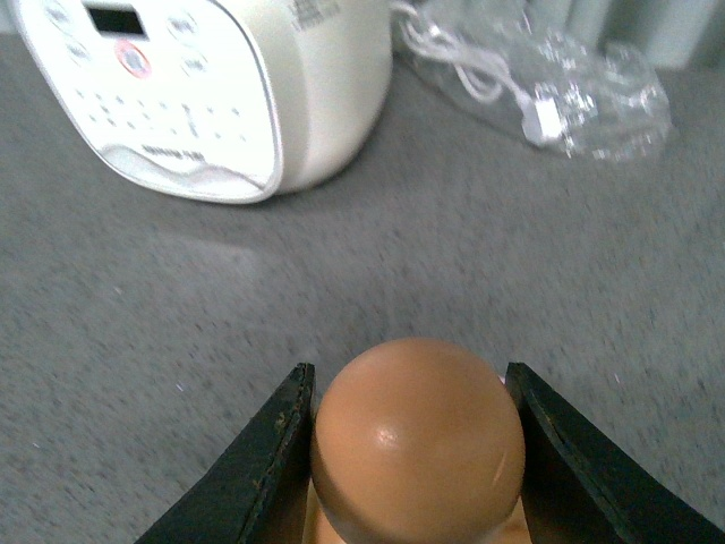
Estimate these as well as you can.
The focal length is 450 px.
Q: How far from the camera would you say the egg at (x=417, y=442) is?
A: Its depth is about 7.3cm.
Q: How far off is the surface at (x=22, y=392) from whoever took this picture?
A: Maybe 24.3cm.
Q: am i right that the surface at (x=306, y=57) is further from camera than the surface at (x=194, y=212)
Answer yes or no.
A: No.
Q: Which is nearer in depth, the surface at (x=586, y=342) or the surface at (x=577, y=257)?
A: The surface at (x=586, y=342) is closer to the camera.
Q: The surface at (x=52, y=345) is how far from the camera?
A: 26.3cm, roughly.
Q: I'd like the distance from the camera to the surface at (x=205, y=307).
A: Around 27.5cm.
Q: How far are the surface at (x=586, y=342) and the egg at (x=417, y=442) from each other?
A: Roughly 20.8cm.
